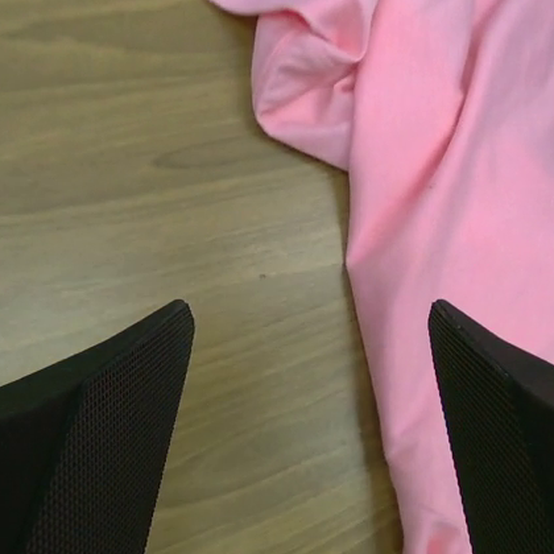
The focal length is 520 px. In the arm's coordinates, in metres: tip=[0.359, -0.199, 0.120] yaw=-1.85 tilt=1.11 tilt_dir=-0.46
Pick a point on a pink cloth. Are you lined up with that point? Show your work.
Pink cloth: at (526, 96)
Where the gripper would land, going straight down: (242, 324)
Gap right in the image: about 0.177 m
Gap up in the image: about 0.145 m
Image right, in the arm's axes = (cos(yaw), sin(yaw)) = (cos(-1.85), sin(-1.85)) = (-0.276, -0.961)
Image up, in the arm's axes = (-sin(yaw), cos(yaw)) = (0.961, -0.276)
Move = gap right * image right + gap up * image up = 0.177 * (-0.276, -0.961) + 0.145 * (0.961, -0.276) = (0.090, -0.210) m
New position = tip + move = (0.359, -0.199) + (0.090, -0.210) = (0.449, -0.409) m
Length of the move = sqrt(0.090^2 + (-0.210)^2) = 0.228 m
Lined up (within 0.02 m)? 0.228 >= 0.02, so no
